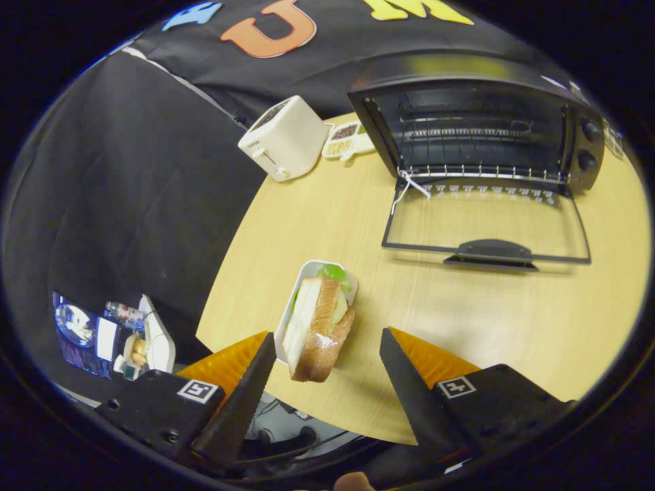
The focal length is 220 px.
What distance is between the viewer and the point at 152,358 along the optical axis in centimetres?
45.5

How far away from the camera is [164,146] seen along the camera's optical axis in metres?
0.613

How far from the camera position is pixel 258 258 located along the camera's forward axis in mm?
425

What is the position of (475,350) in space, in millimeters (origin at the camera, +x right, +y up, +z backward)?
(160, -127, -176)

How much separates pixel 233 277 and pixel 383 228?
0.323 meters

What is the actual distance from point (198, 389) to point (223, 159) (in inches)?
38.47

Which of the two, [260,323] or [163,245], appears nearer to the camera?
[260,323]

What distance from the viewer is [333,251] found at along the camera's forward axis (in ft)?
1.129

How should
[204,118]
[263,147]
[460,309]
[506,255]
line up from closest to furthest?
[506,255]
[460,309]
[263,147]
[204,118]

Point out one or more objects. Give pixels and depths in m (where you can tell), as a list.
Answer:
- black toaster oven [479,123]
- sandwich [318,327]
- round wooden table [499,327]: 0.174 m
- white pop-up toaster [284,136]: 0.403 m
- small white tray [310,269]: 0.307 m

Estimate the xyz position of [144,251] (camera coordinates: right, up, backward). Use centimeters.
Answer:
(-73.1, -1.7, -67.6)

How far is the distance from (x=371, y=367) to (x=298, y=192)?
411 millimetres

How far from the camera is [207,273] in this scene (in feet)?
2.961

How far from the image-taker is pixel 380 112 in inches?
8.73

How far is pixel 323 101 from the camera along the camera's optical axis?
0.620 m

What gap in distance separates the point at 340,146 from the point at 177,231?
0.732m

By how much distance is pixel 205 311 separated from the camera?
43.2 centimetres

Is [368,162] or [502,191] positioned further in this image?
[368,162]
